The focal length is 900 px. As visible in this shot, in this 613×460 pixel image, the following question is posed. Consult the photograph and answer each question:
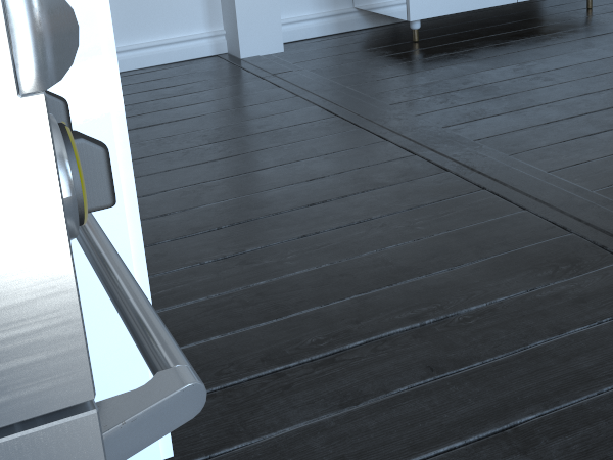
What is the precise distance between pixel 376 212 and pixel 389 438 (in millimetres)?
937

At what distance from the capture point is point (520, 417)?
156 cm

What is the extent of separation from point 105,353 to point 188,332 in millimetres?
696

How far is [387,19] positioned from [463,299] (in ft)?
9.75

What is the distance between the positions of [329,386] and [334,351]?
0.39 feet

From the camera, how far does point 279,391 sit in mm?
1673

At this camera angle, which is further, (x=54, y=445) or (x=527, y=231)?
(x=527, y=231)

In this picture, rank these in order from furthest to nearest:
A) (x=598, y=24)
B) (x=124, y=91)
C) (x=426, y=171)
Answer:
(x=598, y=24) > (x=124, y=91) > (x=426, y=171)

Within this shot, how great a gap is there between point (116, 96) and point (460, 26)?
363 centimetres

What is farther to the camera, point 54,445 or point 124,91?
point 124,91

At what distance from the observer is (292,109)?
10.9 ft

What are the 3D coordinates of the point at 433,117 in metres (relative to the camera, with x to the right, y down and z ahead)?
(0.44, -0.39, 3.10)

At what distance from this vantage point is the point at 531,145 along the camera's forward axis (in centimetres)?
276

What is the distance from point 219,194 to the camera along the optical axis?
102 inches

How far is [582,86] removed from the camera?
3.30 m

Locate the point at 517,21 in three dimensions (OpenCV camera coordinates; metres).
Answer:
(1.05, -1.03, 4.44)

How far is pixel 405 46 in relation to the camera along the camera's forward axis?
4.14 m

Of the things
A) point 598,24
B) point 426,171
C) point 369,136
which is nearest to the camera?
point 426,171

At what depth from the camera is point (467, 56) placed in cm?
386

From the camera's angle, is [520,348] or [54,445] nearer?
[54,445]

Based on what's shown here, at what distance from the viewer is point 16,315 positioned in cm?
37

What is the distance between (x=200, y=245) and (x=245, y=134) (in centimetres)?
90

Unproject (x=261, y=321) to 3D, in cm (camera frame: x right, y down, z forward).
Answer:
(-10, 19, 190)
